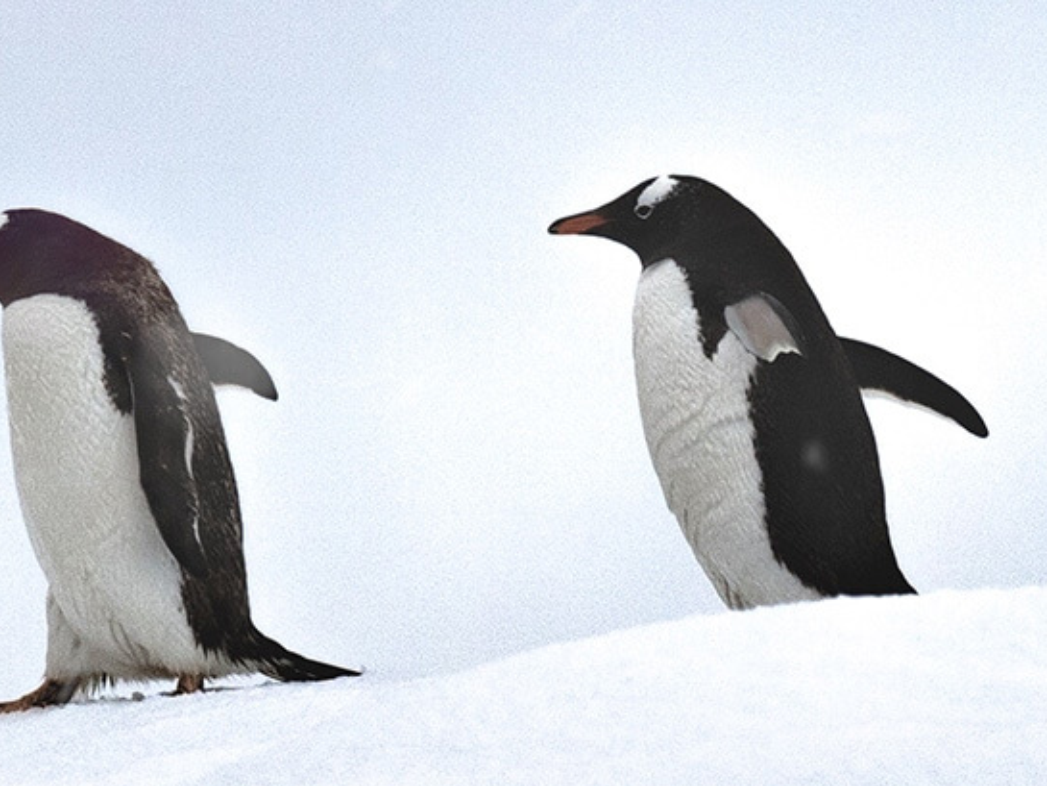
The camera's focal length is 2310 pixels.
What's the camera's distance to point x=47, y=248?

About 10.1 ft from the camera.

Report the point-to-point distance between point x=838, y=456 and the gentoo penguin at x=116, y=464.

Somewhere around 3.1 ft.

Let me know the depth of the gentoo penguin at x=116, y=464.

The gentoo penguin at x=116, y=464 sits about 9.6 ft away.

